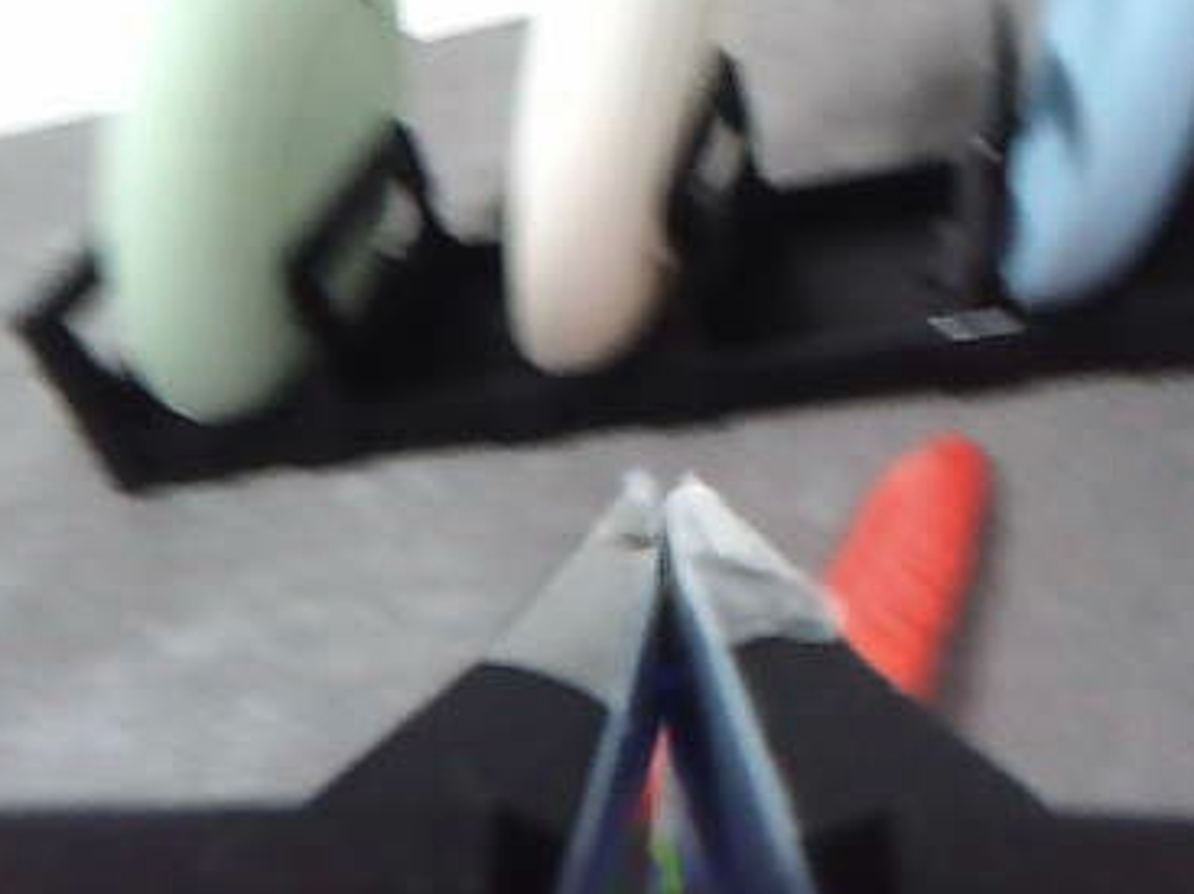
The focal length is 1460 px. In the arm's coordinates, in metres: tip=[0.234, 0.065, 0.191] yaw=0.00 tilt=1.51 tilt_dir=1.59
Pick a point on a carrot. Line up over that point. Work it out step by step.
Carrot: at (919, 557)
Going straight down, the gripper lands: below the image
Offset right in the image ≈ 0.022 m
Offset up in the image ≈ 0.176 m
Image right, in the arm's axes = (cos(yaw), sin(yaw)) = (cos(0.00), sin(0.00)) = (1.000, 0.000)
Image up, in the arm's axes = (-sin(yaw), cos(yaw)) = (0.000, 1.000)
Move = offset right × image right + offset up × image up = 0.022 × (1.000, 0.000) + 0.176 × (0.000, 1.000) = (0.022, 0.176) m
Goal = tip + move = (0.234, 0.065) + (0.022, 0.176) = (0.256, 0.241) m
Distance to move = √(0.022² + 0.176²) = 0.177 m
Lined up to begin with (within 0.02 m)? 0.177 ≥ 0.02, so no
